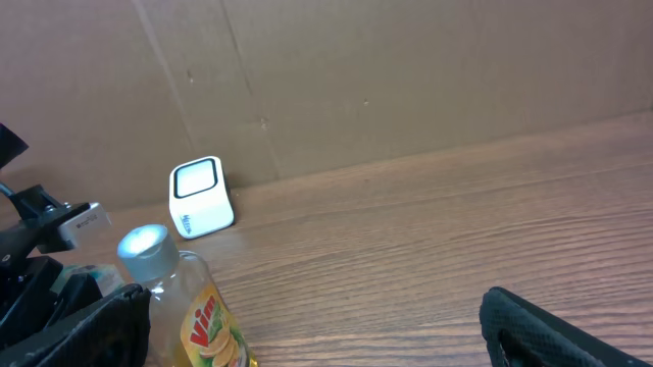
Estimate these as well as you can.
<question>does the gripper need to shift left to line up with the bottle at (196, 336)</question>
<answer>Yes.</answer>
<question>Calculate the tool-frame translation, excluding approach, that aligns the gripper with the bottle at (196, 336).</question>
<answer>Left 8.6 cm, down 11.5 cm.</answer>
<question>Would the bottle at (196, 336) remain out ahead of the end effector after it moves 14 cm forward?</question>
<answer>No.</answer>
